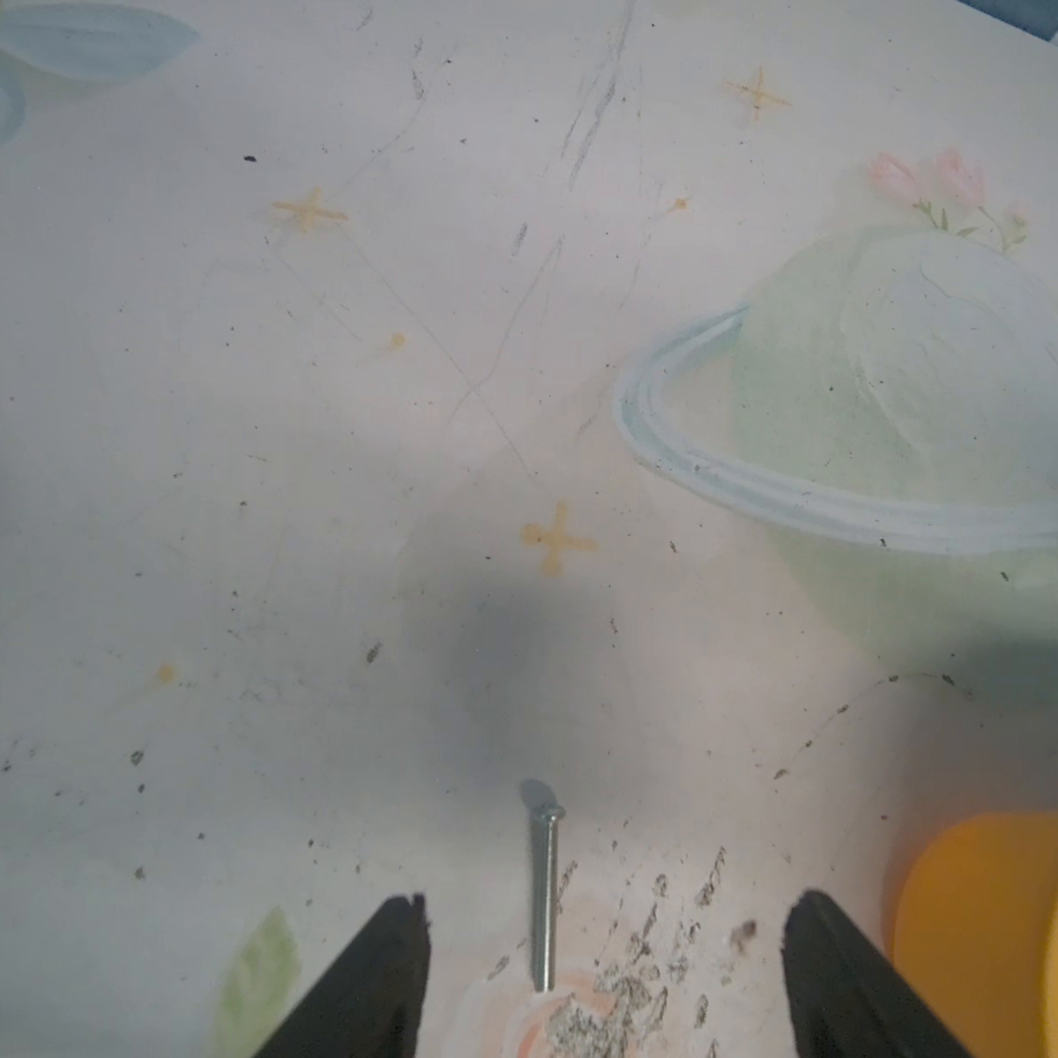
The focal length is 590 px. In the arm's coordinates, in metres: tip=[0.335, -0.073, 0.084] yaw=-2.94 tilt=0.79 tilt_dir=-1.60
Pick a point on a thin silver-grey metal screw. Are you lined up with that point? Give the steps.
Thin silver-grey metal screw: at (549, 813)
Where the gripper would land, going straight down: (544, 843)
Error right in the picture ~ 0.001 m
Error up in the picture ~ 0.008 m
Picture right, in the arm's axes = (cos(yaw), sin(yaw)) = (cos(-2.94), sin(-2.94)) = (-0.980, -0.200)
Picture up, in the arm's axes = (-sin(yaw), cos(yaw)) = (0.200, -0.980)
Move = error right * picture right + error up * picture up = 0.001 * (-0.980, -0.200) + 0.008 * (0.200, -0.980) = (0.001, -0.008) m
Goal = tip + move = (0.335, -0.073) + (0.001, -0.008) = (0.336, -0.081) m
Distance to move = sqrt(0.001**2 + (-0.008)**2) = 0.008 m
Lined up (within 0.02 m)? 0.008 < 0.02, so yes
